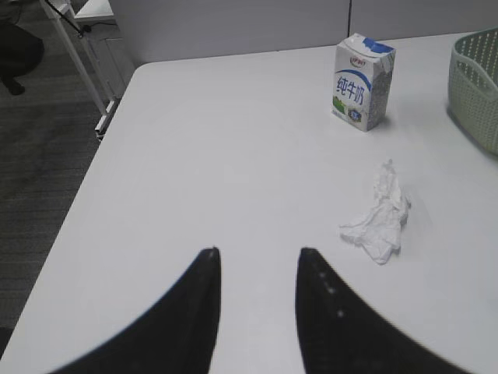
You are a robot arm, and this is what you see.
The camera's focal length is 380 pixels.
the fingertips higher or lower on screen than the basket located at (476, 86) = lower
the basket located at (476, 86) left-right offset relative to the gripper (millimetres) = 236 right
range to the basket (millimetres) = 410
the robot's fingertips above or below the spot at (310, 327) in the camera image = above
